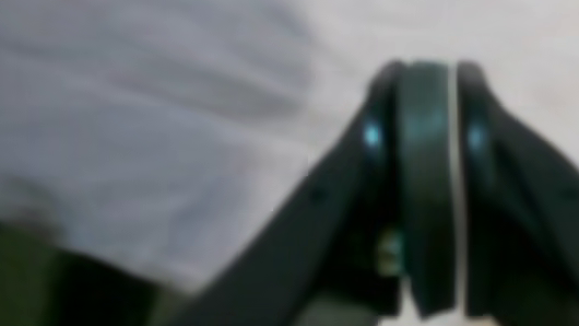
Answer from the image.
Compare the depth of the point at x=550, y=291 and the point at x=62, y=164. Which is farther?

point at x=62, y=164

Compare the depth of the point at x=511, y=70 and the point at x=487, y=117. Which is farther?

point at x=511, y=70

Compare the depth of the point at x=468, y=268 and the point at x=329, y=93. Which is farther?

point at x=329, y=93

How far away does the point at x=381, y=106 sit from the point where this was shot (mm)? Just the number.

98

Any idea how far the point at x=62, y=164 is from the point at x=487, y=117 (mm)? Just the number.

121

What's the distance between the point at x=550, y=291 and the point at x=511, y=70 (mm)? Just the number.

101

